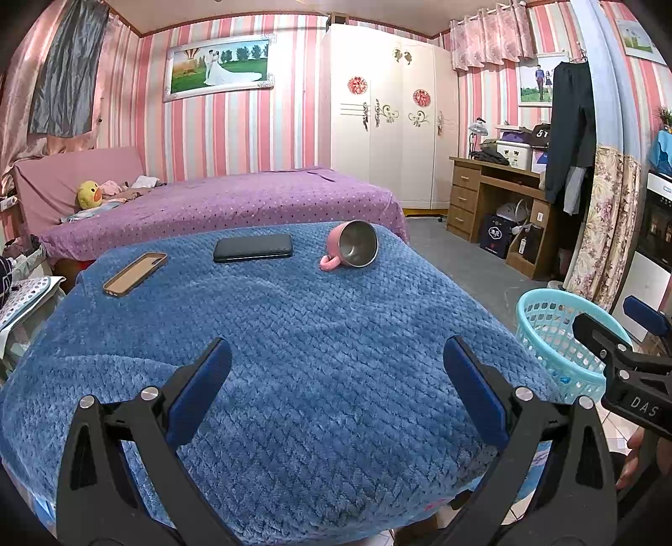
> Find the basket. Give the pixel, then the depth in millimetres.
(550,332), 370 millimetres
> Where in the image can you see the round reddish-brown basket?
This photo doesn't show any round reddish-brown basket.
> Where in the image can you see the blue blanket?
(294,335)
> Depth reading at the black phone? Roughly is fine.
The z-distance from the camera to the black phone is 474 millimetres.
